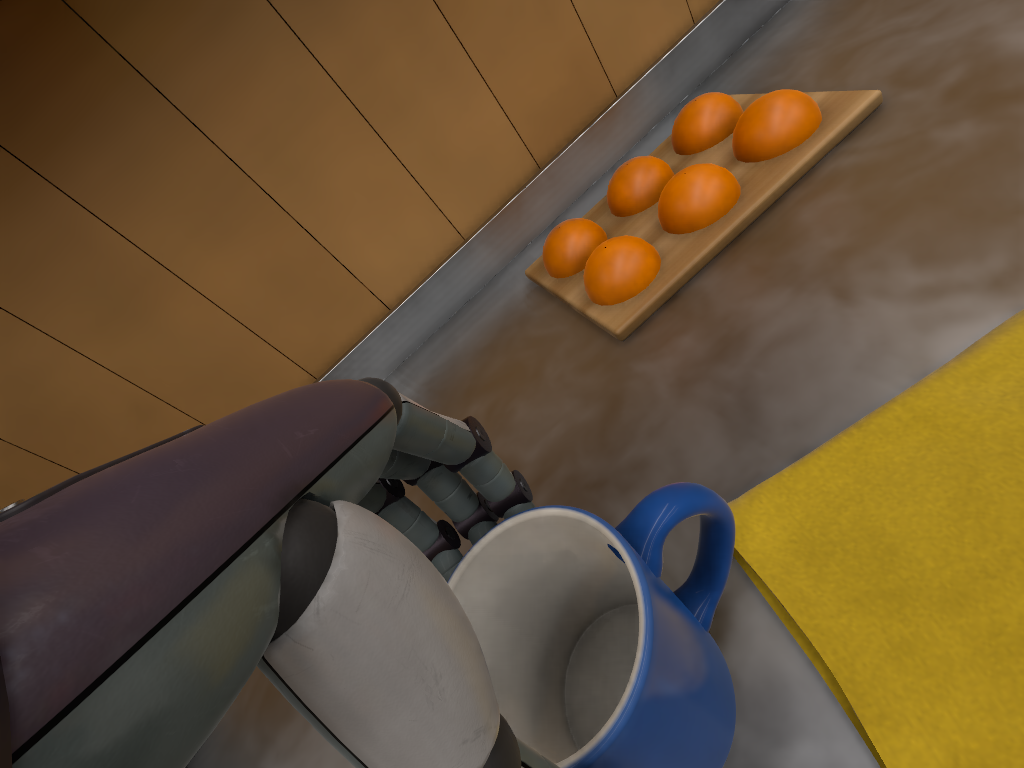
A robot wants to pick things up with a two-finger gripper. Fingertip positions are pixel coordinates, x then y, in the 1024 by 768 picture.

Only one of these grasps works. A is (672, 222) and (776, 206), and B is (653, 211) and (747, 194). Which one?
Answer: B

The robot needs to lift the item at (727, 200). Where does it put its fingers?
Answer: [[651, 222], [747, 186]]

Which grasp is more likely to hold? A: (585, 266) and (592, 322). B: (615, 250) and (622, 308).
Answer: B

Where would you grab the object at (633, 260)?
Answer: [[578, 291], [662, 243]]

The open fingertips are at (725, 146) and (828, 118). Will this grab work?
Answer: Yes

